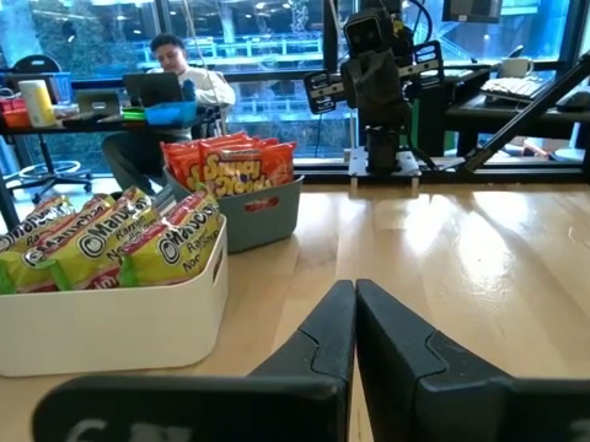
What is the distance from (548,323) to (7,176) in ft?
13.858

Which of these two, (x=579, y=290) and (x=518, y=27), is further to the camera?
(x=518, y=27)

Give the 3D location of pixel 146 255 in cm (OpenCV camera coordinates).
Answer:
(-10.7, 2.5, 29.2)

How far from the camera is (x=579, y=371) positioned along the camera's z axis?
295mm

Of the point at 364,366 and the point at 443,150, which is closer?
the point at 364,366

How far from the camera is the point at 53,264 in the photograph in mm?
289

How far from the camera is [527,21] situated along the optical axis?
3044 mm

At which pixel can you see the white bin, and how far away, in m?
[102, 322], 0.301 m

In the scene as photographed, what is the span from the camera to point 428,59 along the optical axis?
1.695 feet

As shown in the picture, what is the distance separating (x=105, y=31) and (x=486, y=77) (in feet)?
10.261

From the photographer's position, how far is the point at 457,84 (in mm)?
1067

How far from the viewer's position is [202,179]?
48.8 centimetres

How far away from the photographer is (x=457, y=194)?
655mm

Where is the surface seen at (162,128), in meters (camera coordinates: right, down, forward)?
(-0.654, -0.461, 2.013)

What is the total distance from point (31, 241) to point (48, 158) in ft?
12.556

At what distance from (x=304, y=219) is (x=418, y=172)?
9.05 inches

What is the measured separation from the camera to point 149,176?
2536 mm

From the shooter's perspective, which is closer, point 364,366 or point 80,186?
point 364,366
